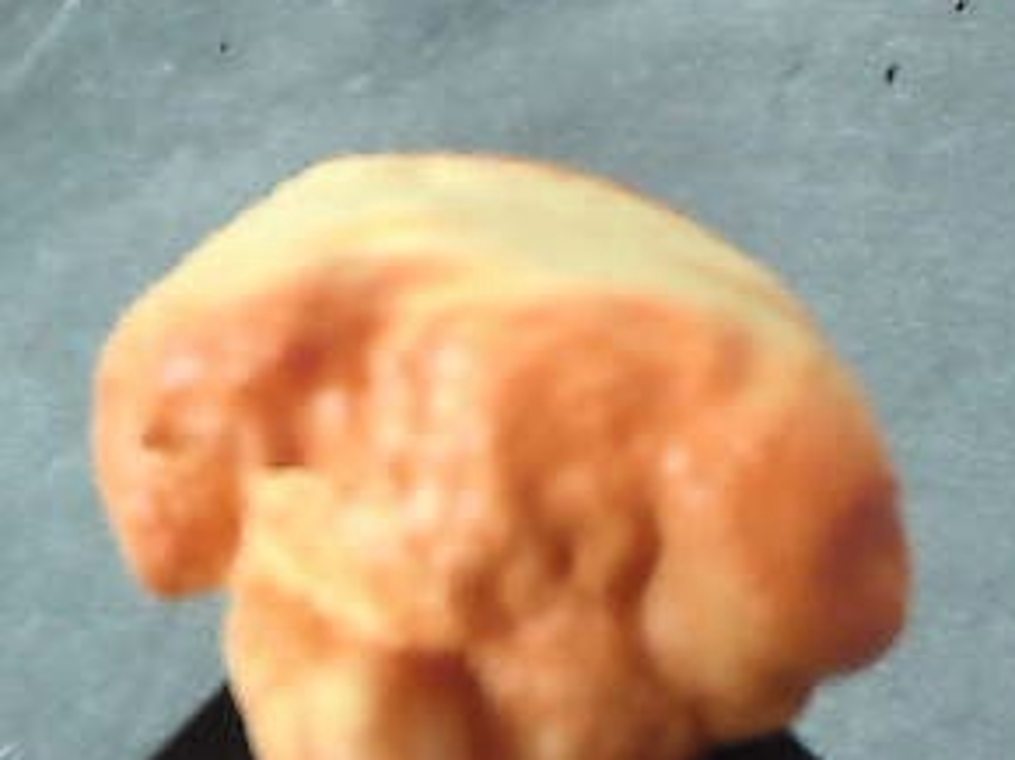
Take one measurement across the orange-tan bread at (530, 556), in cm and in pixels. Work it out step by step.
Physical size ~ 4.0 cm
Opposite edges: (184, 266), (748, 738)
Size in pixels = sqrt((748 - 184)**2 + (738 - 266)**2) = 735 px
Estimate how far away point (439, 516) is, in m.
0.077
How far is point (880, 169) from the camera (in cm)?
36.1
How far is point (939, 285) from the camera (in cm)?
34.2
